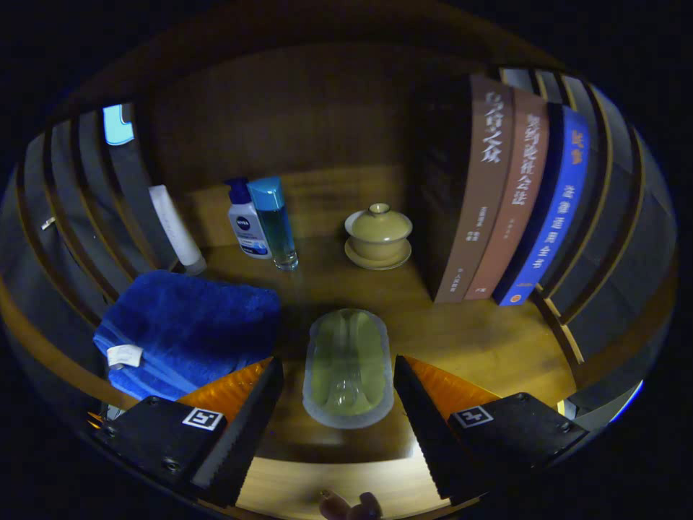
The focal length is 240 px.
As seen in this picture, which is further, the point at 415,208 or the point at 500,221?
the point at 415,208

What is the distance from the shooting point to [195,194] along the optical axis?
29.8cm

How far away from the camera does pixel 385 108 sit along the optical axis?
23.2cm

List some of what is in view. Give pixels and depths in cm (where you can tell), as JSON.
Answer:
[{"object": "table", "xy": [478, 347], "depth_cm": 19.2}, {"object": "blue towel", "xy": [190, 328], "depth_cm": 16.0}, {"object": "glass jar", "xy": [347, 368]}, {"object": "white tube", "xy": [177, 227], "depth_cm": 25.6}, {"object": "lidded cup", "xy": [377, 235], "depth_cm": 25.9}]

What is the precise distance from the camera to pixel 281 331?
22.9cm

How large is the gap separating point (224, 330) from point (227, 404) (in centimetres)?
10.3

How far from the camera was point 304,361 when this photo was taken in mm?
198

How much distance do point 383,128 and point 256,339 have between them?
305 mm

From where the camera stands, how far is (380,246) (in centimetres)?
26.6

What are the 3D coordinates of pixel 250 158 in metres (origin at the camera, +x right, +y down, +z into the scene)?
(-0.126, -0.157, 0.271)

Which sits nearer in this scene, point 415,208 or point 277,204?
point 277,204

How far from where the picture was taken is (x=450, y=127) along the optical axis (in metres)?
0.151

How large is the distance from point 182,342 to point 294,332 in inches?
4.49

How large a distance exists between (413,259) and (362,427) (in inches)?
9.33

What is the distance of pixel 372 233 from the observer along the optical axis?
0.262 meters

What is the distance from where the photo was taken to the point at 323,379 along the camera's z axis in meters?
0.154

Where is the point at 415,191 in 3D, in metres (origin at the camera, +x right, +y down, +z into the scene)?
(0.095, -0.108, 0.304)

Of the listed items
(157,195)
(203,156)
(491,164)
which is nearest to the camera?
(491,164)
